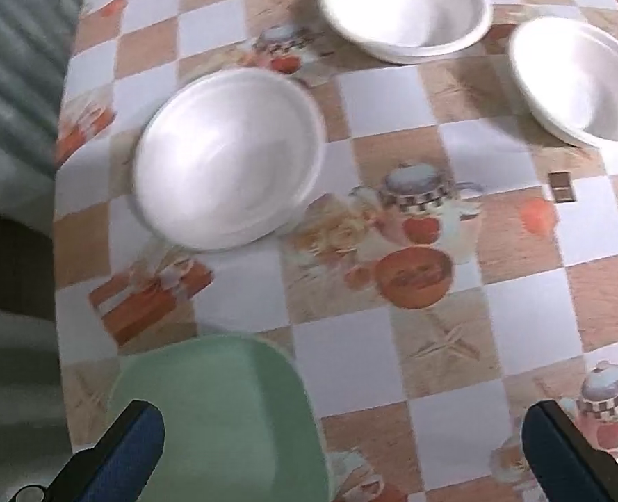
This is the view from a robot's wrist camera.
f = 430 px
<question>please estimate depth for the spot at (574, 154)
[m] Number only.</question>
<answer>0.273</answer>
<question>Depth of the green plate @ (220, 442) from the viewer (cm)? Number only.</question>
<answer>24.0</answer>
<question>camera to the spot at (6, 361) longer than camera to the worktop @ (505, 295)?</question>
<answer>Yes.</answer>
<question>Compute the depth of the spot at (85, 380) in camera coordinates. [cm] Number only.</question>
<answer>27.8</answer>
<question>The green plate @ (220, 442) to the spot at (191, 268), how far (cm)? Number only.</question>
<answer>11.8</answer>
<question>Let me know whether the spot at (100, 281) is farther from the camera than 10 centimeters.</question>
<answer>Yes.</answer>
